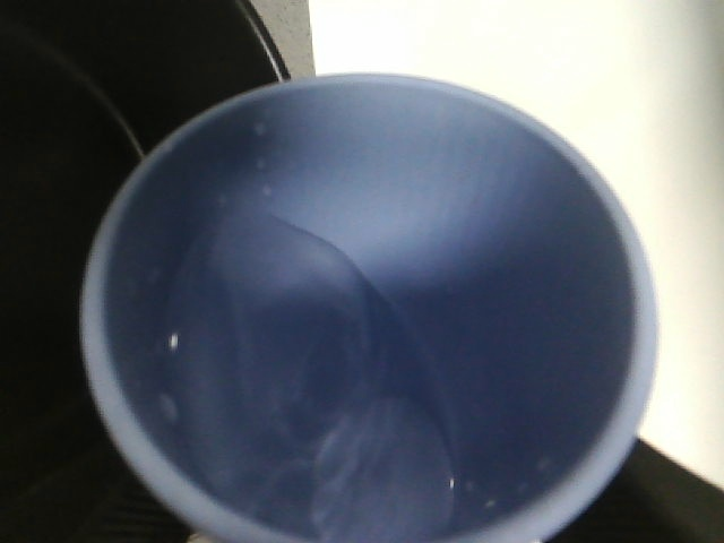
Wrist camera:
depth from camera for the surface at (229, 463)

About 7.9 centimeters.

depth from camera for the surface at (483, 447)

About 8.2 centimeters.

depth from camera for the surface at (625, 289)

About 8.5 centimeters.

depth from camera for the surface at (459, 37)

About 37.4 centimeters.

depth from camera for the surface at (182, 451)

About 9.1 centimeters.

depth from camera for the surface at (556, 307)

About 10.4 centimeters.

